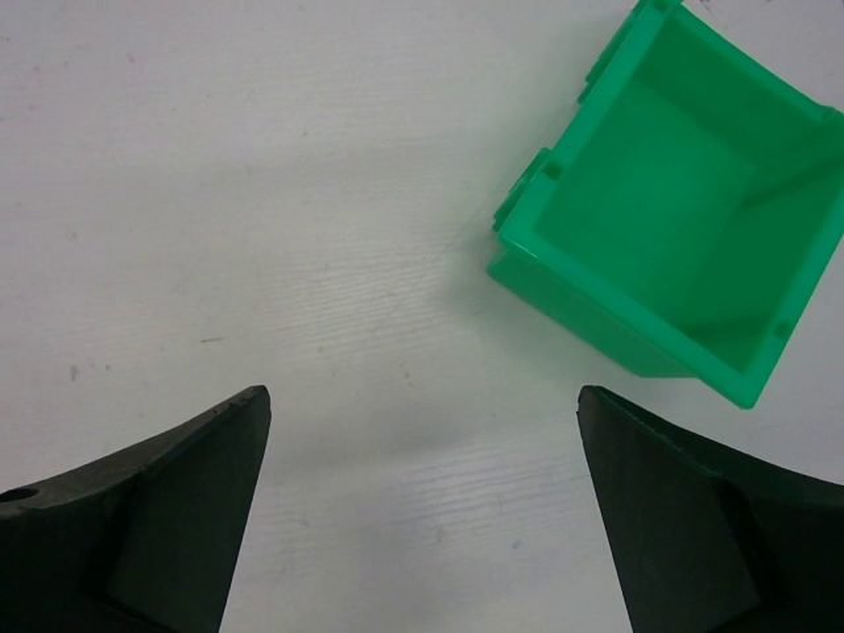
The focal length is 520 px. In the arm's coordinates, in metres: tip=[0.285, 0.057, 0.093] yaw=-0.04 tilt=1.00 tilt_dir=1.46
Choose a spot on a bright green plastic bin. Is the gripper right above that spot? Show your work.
Bright green plastic bin: pixel (675, 231)
Spot straight below the gripper: (406, 386)
Gap right in the image ≈ 0.145 m
Gap up in the image ≈ 0.083 m
Image right, in the arm's axes = (cos(yaw), sin(yaw)) = (cos(-0.04), sin(-0.04)) = (0.999, -0.040)
Image up, in the arm's axes = (-sin(yaw), cos(yaw)) = (0.040, 0.999)
Move = gap right × image right + gap up × image up = 0.145 × (0.999, -0.040) + 0.083 × (0.040, 0.999) = (0.148, 0.077) m
Goal = tip + move = (0.285, 0.057) + (0.148, 0.077) = (0.433, 0.134) m
Length of the move = √(0.148² + 0.077²) = 0.167 m
Lined up (within 0.02 m)? 0.167 ≥ 0.02, so no
